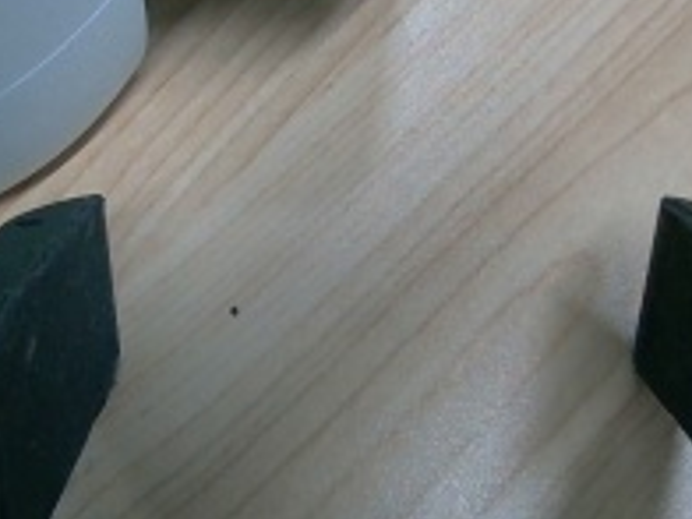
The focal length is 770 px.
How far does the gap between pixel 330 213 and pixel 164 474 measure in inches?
1.71

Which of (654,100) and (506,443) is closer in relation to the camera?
(506,443)

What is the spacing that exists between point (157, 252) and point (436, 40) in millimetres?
58

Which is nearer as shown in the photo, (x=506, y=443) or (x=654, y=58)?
(x=506, y=443)

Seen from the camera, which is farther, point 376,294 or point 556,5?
point 556,5

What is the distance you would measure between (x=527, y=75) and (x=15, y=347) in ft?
0.300

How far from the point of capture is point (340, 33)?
12.9 centimetres

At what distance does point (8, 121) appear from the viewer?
0.322 feet

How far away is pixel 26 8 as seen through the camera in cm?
8.9

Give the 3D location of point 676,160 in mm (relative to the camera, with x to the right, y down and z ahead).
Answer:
(51, -15, 120)

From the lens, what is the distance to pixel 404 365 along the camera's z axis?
104mm

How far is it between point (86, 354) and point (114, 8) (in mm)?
47

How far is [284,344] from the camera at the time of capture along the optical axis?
4.12 inches

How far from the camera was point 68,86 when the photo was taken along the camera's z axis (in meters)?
0.102

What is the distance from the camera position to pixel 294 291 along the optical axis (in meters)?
0.108

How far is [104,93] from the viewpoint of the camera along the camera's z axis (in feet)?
0.361

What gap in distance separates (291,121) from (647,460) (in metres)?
0.071

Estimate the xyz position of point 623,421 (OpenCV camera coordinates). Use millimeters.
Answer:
(37, 21, 102)

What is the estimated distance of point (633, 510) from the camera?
0.317 ft

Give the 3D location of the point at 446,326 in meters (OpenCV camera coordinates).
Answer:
(0.014, 0.009, 0.107)

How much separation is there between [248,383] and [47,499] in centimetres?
3.3
